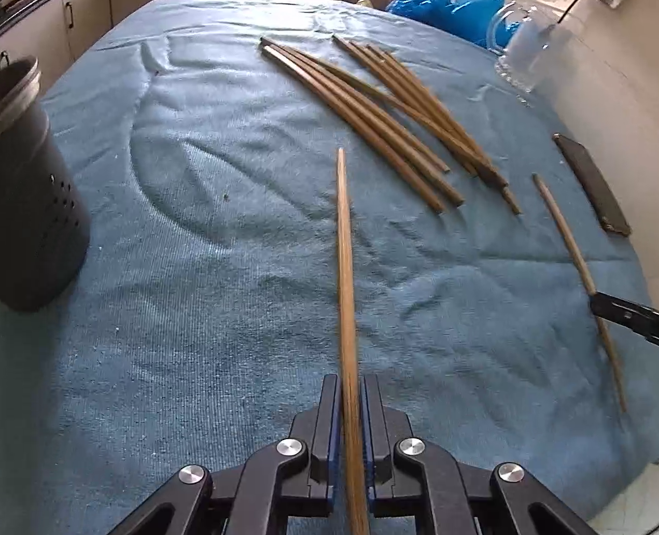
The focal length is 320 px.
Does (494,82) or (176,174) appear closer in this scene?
(176,174)

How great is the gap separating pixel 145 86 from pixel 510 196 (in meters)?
0.31

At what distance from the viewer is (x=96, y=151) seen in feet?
0.52

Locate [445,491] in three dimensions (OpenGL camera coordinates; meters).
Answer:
(0.025, -0.049, -0.054)

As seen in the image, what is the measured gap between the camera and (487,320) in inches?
6.36

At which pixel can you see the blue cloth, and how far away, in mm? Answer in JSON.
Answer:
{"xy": [199, 318], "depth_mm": 128}

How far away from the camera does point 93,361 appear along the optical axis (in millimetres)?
106

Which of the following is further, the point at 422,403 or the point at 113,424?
the point at 422,403

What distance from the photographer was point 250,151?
18.0 cm

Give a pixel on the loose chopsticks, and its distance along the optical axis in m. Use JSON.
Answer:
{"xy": [380, 121], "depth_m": 0.218}

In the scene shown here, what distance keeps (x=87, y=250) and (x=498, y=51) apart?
60.1 centimetres

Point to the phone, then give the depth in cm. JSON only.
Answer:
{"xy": [593, 183], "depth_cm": 29.7}

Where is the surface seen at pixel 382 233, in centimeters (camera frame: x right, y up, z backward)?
(2.9, 1.9, -17.2)

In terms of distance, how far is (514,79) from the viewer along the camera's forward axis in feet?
1.30

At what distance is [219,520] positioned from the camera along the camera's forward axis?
0.06 m

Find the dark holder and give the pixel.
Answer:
(2, 188)

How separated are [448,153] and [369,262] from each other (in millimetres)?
132

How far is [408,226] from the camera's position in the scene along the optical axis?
17.9 centimetres

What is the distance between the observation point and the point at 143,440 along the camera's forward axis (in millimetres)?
97

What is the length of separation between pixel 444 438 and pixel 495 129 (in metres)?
0.30

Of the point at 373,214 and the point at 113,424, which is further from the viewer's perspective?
the point at 373,214
